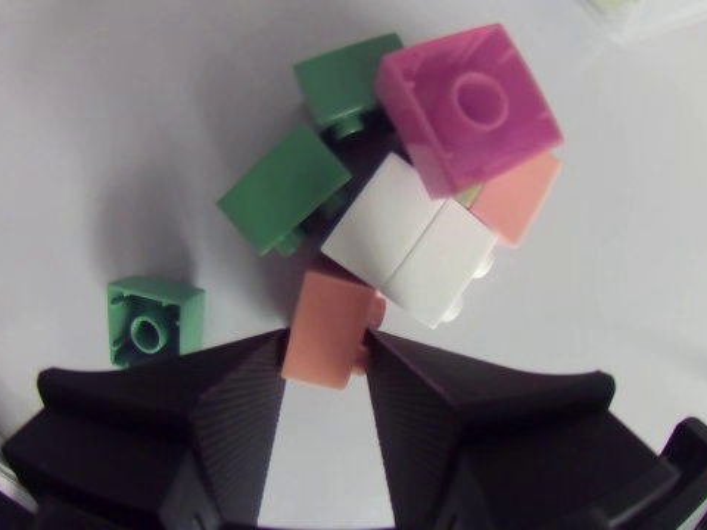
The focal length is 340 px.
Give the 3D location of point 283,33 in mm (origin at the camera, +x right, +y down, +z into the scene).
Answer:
(-25, -88, 103)

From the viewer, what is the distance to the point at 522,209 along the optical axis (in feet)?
0.282

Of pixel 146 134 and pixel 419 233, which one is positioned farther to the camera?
pixel 146 134

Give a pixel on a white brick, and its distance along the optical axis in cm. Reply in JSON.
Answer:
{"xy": [410, 239], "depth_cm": 8.5}

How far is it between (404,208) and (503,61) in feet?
0.146

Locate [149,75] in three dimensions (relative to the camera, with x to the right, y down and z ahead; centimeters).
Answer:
(-8.2, -7.7, 10.2)

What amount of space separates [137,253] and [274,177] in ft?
0.241

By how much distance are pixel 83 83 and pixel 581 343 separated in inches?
10.30

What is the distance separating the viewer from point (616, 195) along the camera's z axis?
0.120 metres

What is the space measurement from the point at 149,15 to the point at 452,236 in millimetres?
155

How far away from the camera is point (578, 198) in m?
0.119

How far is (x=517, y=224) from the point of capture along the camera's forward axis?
3.43 inches

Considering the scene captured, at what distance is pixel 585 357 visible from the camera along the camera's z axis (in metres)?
0.130

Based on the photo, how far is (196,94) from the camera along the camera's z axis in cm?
10.5

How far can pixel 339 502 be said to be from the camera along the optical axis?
13.3 cm

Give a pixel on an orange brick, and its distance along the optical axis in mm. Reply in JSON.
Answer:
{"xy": [330, 326], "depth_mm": 89}

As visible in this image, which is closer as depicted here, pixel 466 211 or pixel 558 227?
pixel 466 211

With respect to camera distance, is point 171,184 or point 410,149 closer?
point 410,149

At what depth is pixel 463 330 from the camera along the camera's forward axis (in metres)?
0.123
